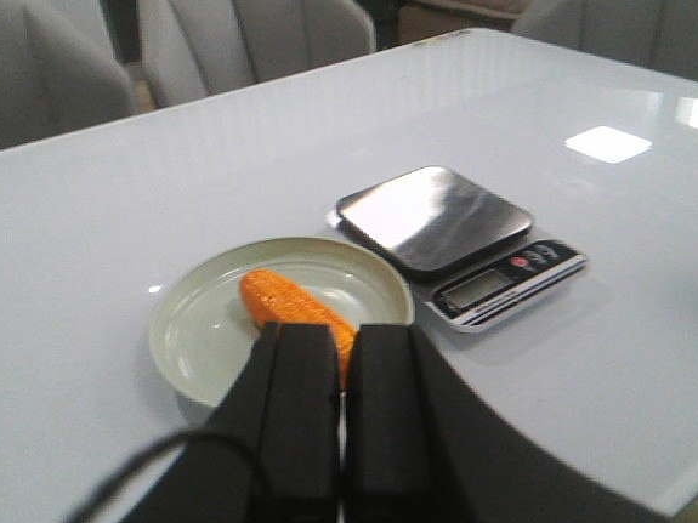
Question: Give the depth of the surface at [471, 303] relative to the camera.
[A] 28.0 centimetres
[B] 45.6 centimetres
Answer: [B]

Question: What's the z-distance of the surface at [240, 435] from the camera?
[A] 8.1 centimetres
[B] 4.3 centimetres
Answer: [A]

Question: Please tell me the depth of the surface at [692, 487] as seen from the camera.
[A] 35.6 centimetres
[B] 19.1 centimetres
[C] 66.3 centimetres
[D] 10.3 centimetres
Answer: [A]

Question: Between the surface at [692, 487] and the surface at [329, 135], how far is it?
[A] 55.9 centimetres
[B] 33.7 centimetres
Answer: [A]

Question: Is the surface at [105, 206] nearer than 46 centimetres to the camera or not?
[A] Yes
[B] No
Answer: [B]

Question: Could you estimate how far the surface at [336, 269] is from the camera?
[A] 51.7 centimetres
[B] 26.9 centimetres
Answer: [A]

